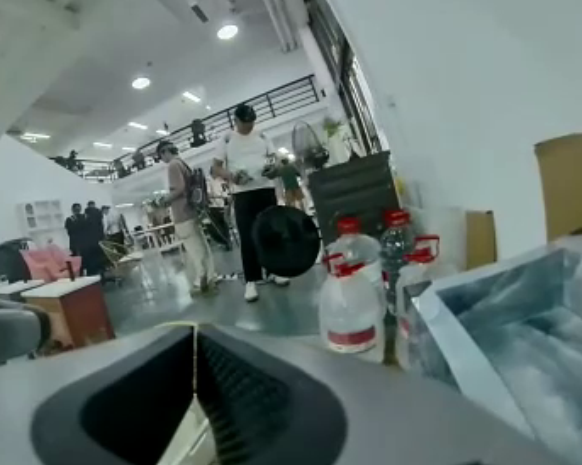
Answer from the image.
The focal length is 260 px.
### The spot at column 241, row 284 further away than the spot at column 168, row 116?
Options: Yes | No
No

### Give me the direct distance from the spot at column 399, row 258 to the spot at column 241, row 284.
Options: 160 centimetres | 343 centimetres | 75 centimetres | 35 centimetres
160 centimetres

### Between the spot at column 399, row 258 and the spot at column 296, row 85, which is further from where the shot was taken?
Options: the spot at column 399, row 258 | the spot at column 296, row 85
the spot at column 296, row 85

### More than 300 centimetres between the camera and the spot at column 348, row 89?
Options: Yes | No
Yes

